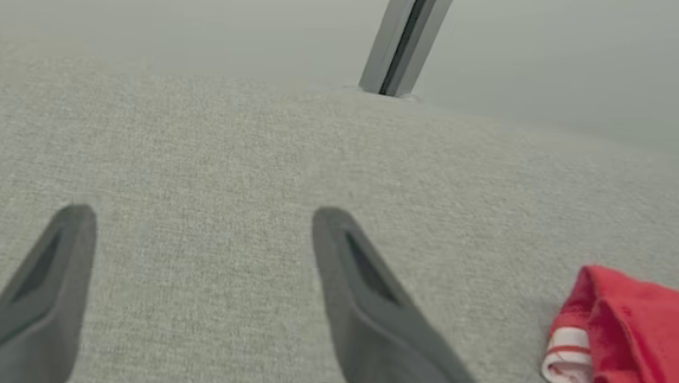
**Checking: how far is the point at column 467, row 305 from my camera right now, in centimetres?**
24.4

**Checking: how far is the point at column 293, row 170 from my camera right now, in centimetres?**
29.1

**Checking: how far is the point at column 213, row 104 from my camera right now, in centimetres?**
33.1

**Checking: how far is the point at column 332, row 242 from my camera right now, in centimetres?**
9.6

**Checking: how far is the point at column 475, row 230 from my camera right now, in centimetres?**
29.1

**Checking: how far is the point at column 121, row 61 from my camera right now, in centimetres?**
35.2

